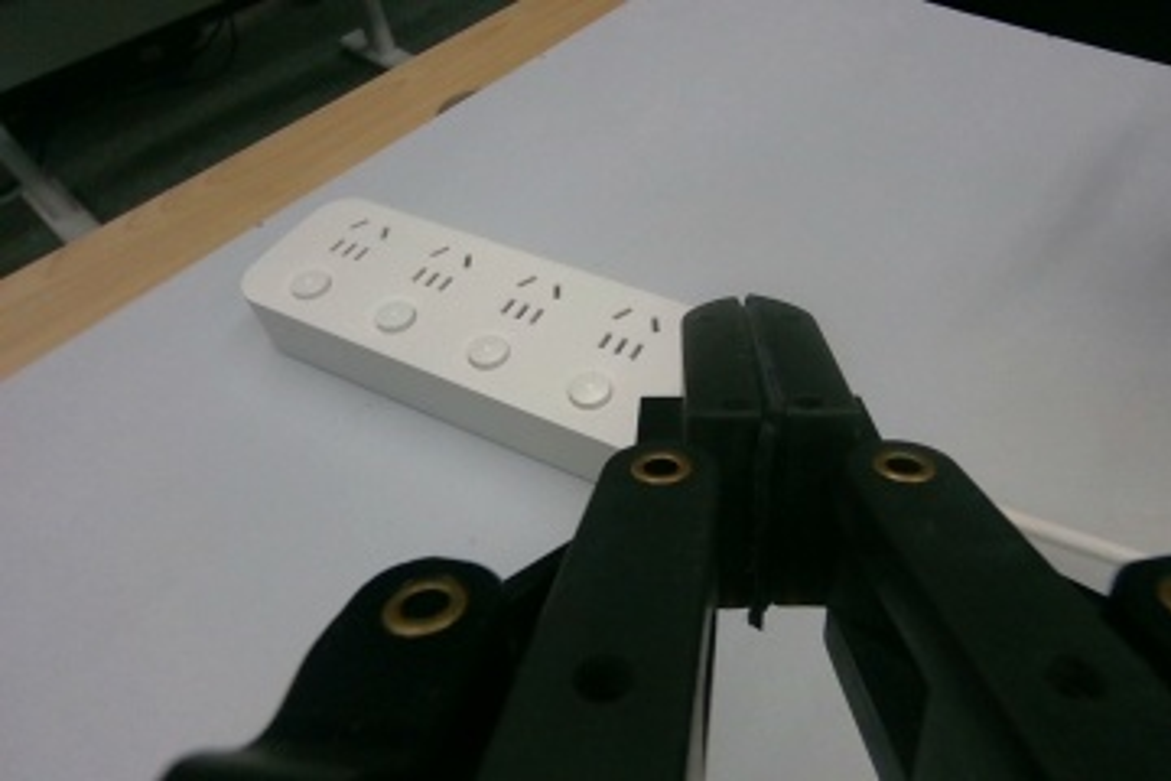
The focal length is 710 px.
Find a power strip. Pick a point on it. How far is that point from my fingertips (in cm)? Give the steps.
Where the fingertips would meet: at (720, 360), depth: about 10.8 cm
Power strip: at (457, 327), depth: about 26.4 cm
Ahead = object depth - fingertip depth = 26.4 - 10.8 = 15.6 cm
Right of the fingertips: about -9.2 cm
Down from the fingertips: about -1.9 cm
Total distance = sqrt(ahead^2 + right^2 + down^2) = sqrt(15.6^2 + (-9.2)^2 + (-1.9)^2) = 18.2 cm
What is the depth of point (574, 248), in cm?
33.3
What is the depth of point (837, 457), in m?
0.083
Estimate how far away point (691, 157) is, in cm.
37.2
